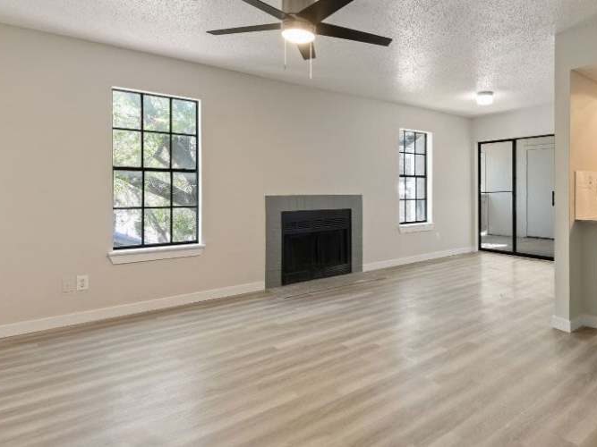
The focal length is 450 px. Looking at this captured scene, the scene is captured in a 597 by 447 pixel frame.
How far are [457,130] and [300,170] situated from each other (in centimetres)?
357

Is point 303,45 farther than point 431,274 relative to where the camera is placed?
No

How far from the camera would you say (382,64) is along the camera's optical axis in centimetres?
472

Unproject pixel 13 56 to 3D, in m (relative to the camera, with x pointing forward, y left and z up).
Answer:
(3.85, 2.29, 1.35)

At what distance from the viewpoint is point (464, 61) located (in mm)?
4511

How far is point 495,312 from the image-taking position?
4056mm

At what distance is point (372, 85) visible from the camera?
18.5 feet

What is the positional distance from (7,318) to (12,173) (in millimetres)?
1182

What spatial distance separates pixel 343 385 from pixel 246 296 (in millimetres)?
2548

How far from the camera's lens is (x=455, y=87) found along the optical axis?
18.5ft

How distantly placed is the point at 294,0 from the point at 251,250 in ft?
10.0

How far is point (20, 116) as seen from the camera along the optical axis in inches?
153

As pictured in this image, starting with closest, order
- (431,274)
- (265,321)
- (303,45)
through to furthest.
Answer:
1. (303,45)
2. (265,321)
3. (431,274)

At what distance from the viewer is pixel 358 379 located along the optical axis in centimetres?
272

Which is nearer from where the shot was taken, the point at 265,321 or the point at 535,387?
the point at 535,387

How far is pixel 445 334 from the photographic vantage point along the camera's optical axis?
349 cm

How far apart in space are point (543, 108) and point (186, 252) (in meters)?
5.76

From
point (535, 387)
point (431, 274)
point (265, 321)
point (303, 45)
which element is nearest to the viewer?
point (535, 387)

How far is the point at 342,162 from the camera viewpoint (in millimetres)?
6103

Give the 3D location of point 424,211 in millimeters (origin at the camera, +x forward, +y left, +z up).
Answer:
(7430, -2146, 204)

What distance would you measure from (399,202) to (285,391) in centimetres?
484

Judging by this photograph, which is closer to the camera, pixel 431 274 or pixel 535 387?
pixel 535 387

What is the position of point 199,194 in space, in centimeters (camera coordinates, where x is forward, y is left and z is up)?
(490, 105, 31)
